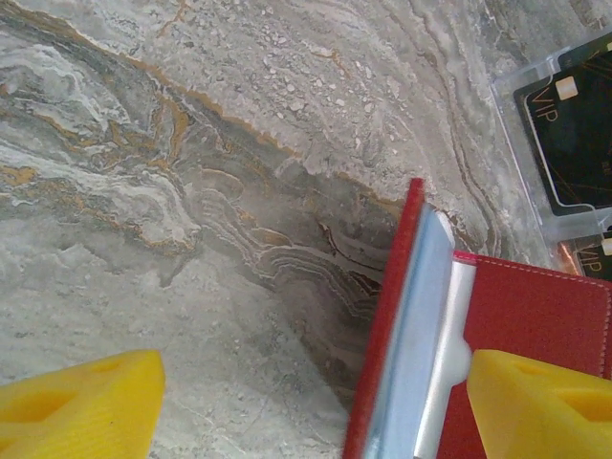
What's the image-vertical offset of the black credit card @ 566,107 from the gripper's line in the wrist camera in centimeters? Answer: up by 4.3 cm
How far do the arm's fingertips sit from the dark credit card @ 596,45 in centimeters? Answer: 23.0 cm
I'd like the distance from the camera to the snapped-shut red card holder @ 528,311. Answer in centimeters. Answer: 15.7 cm
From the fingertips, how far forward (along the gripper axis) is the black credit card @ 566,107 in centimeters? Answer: 15.7 cm
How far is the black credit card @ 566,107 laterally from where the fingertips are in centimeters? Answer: right by 14.5 cm
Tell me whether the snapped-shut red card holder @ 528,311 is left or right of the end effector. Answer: right
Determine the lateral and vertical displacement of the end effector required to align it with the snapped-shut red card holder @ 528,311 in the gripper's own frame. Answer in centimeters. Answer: right by 9.0 cm and down by 2.7 cm
